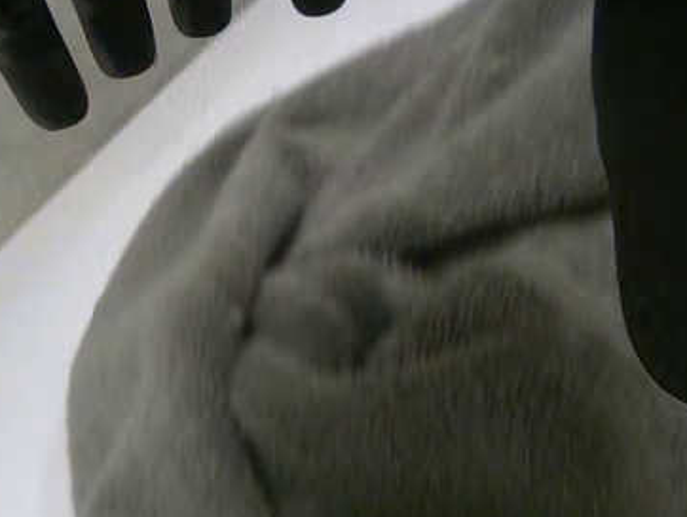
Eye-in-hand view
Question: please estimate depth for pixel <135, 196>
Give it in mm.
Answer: It's roughly 634 mm from the lens.

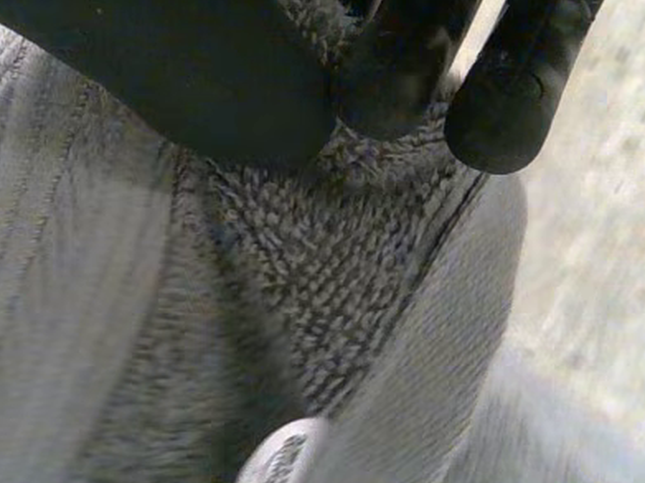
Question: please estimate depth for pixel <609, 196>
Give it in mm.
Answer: It's roughly 560 mm from the lens.

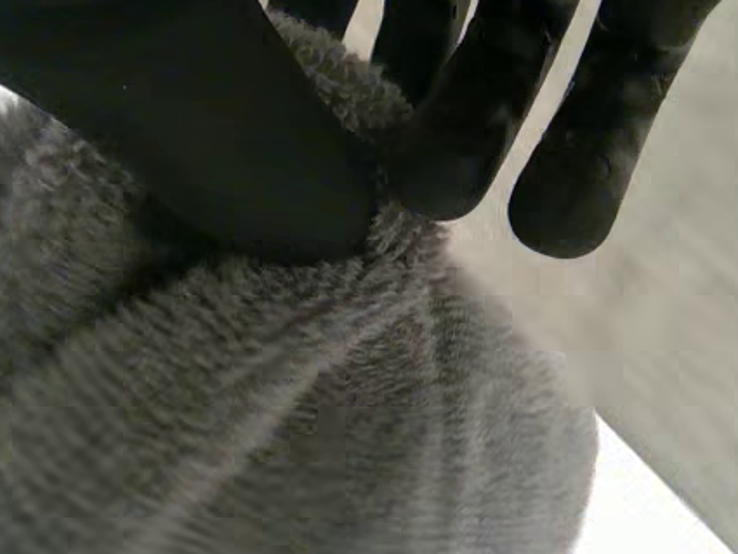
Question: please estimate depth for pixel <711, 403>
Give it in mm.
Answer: It's roughly 569 mm from the lens.

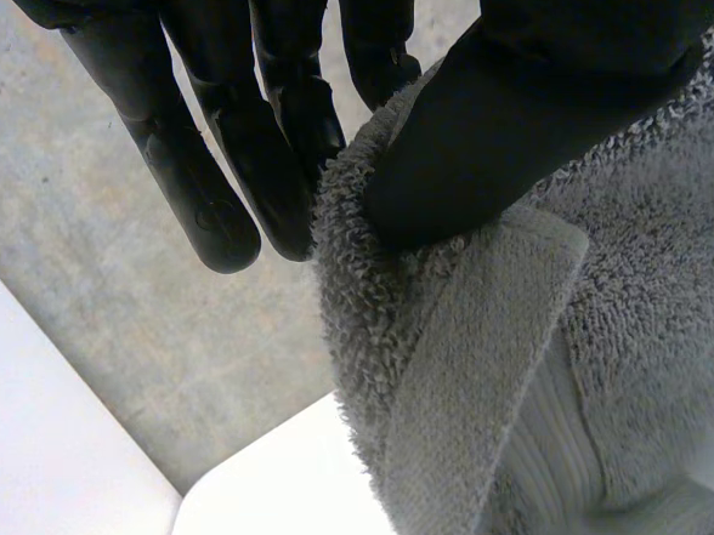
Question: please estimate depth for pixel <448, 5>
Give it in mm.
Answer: It's roughly 658 mm from the lens.

